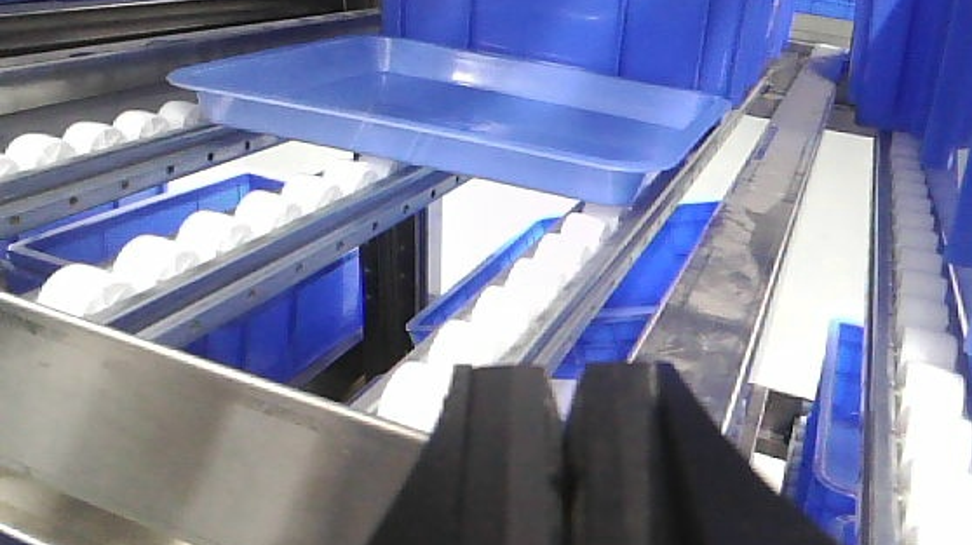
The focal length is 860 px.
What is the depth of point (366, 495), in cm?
25.2
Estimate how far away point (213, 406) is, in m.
0.266
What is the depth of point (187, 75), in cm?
54.3
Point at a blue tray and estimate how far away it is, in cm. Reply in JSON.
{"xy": [455, 103], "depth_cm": 70.0}
